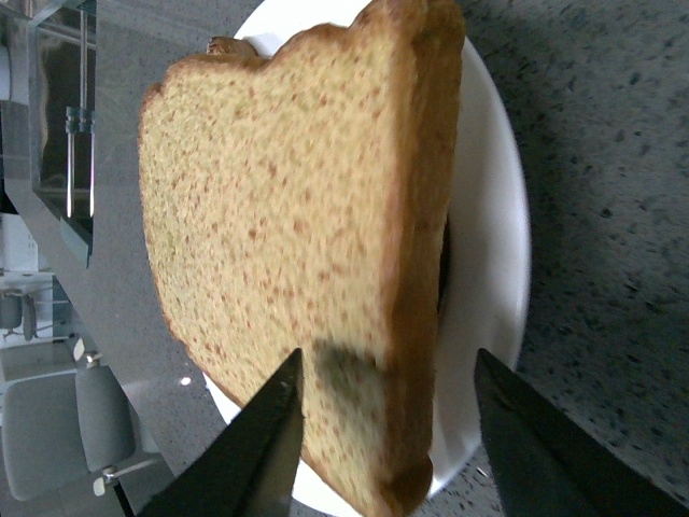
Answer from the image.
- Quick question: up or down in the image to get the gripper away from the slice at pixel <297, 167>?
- Down.
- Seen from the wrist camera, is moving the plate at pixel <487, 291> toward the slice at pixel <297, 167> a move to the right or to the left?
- Left.
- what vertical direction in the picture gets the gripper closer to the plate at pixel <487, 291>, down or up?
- Up.
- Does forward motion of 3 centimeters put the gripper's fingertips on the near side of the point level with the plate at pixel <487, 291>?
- Nope.
